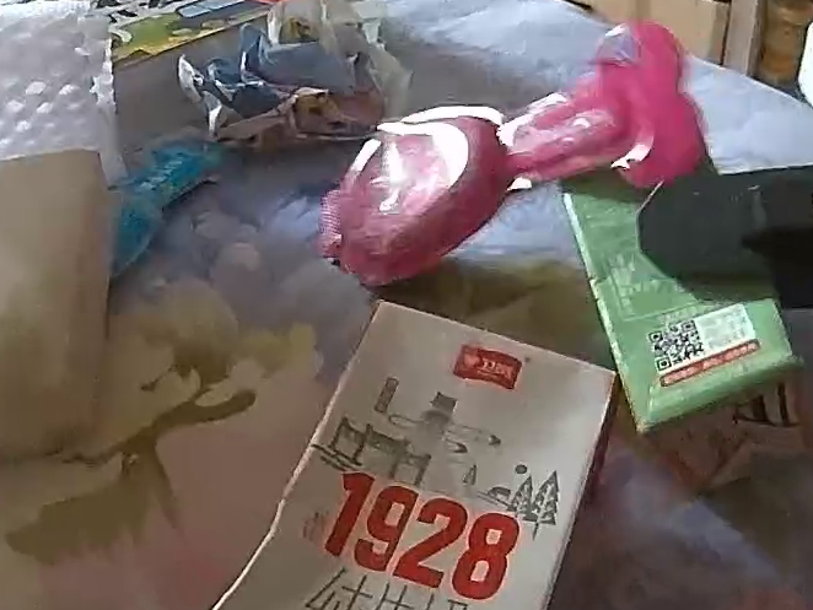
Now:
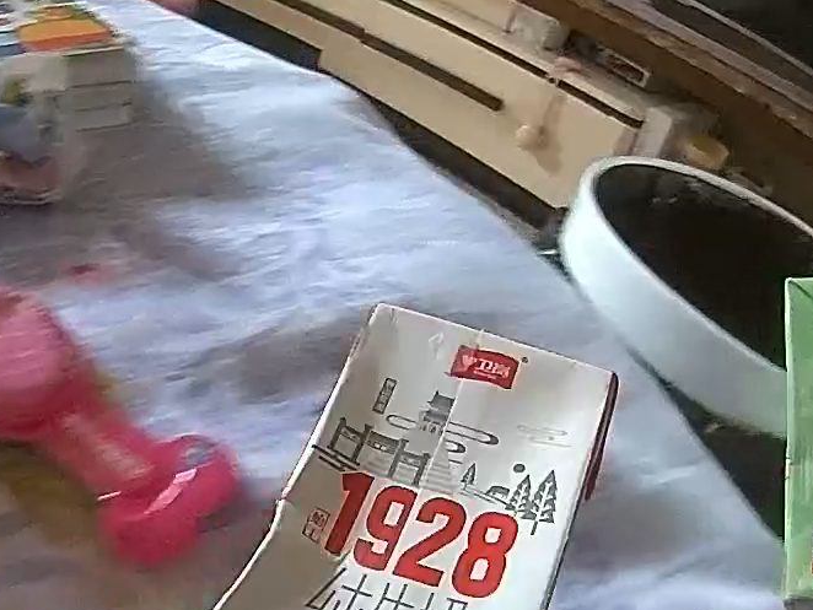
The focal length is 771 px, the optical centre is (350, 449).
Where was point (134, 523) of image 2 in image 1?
hidden
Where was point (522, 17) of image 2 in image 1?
out of view
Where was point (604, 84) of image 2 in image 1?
out of view
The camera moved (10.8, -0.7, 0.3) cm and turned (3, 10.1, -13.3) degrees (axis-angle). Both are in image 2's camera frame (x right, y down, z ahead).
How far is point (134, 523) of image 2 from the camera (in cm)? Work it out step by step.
Same point in image 1: hidden, so can't triangulate
Depth: about 18.7 cm
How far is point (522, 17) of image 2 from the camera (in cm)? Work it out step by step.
Same point in image 1: out of view, so can't triangulate
Depth: about 121.2 cm
